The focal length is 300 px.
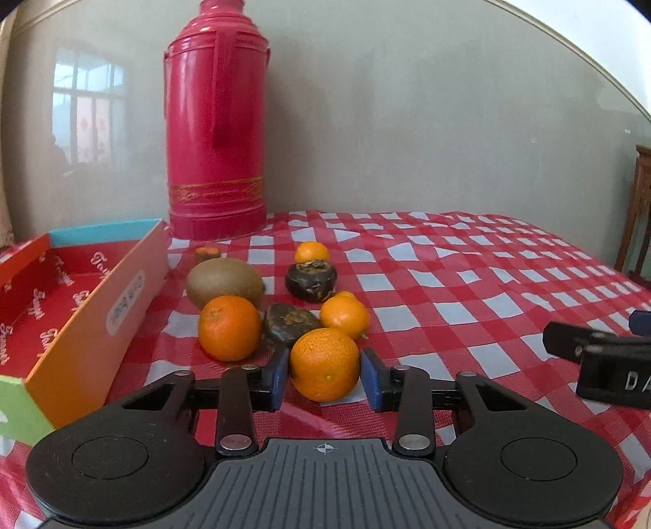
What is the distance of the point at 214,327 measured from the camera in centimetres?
16.9

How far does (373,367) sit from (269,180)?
465 mm

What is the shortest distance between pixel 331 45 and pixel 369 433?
1.864 feet

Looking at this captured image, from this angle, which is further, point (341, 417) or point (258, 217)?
point (258, 217)

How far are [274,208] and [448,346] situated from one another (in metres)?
0.415

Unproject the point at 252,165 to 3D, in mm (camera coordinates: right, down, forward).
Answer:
(-99, -155, 382)

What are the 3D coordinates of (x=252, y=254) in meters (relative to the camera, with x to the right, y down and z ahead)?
(-0.084, -0.030, 0.345)

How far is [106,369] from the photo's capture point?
143 mm

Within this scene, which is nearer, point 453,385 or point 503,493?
point 503,493

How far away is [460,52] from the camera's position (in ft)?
1.460

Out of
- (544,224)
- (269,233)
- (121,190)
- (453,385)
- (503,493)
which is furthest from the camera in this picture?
(544,224)

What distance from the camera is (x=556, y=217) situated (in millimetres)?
645

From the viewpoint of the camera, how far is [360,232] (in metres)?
0.424

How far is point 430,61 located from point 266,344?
1.922 feet

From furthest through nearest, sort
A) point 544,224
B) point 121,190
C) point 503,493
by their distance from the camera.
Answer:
1. point 544,224
2. point 121,190
3. point 503,493

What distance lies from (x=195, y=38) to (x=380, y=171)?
0.393 m

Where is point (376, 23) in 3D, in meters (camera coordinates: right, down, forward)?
(0.095, -0.477, 0.407)

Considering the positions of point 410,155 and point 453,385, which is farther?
point 410,155

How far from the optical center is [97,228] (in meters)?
0.262

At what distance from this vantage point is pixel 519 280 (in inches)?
12.16

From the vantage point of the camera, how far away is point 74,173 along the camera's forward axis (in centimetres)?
42.1

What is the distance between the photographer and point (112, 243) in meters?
0.271

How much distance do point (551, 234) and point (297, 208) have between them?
1.755 ft
